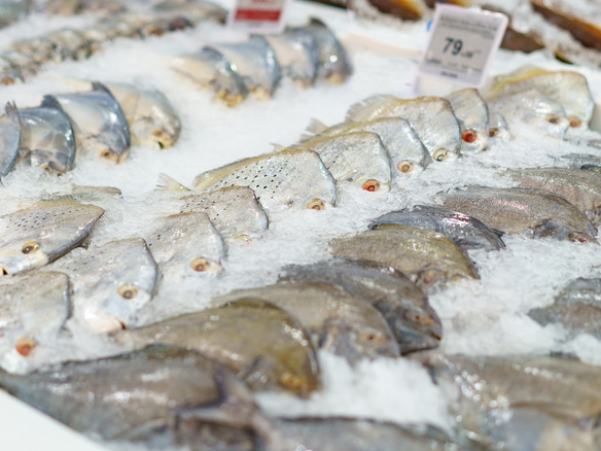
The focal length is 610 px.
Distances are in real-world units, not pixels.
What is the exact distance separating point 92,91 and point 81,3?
5.76 ft

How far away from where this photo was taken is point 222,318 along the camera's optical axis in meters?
1.65

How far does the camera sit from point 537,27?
428 centimetres

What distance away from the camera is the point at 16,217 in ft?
7.83

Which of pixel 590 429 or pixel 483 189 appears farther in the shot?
pixel 483 189

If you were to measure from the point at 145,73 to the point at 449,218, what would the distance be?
8.23ft

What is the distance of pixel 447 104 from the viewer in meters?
3.12

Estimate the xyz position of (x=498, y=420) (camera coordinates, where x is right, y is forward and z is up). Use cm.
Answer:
(47, 146, -47)

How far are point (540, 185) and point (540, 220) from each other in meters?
0.36

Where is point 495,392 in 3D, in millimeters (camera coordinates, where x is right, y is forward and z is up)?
(479, 1497, -411)

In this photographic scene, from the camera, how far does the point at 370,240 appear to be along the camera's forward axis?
2.14 m

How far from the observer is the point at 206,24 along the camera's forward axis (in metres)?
4.78

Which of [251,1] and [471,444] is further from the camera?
[251,1]

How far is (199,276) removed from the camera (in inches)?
82.0

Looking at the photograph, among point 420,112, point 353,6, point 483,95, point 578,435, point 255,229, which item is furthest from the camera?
point 353,6

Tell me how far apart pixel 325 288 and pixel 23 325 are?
2.96 ft

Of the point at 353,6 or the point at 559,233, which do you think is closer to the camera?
the point at 559,233

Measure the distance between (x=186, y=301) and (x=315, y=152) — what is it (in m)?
0.99

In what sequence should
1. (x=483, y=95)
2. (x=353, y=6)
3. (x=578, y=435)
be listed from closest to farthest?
(x=578, y=435) < (x=483, y=95) < (x=353, y=6)

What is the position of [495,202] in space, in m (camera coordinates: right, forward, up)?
(0.78, 2.45, 0.09)

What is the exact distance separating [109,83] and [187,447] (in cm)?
276

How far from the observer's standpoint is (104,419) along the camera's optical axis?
142cm

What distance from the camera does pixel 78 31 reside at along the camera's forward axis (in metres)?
4.26
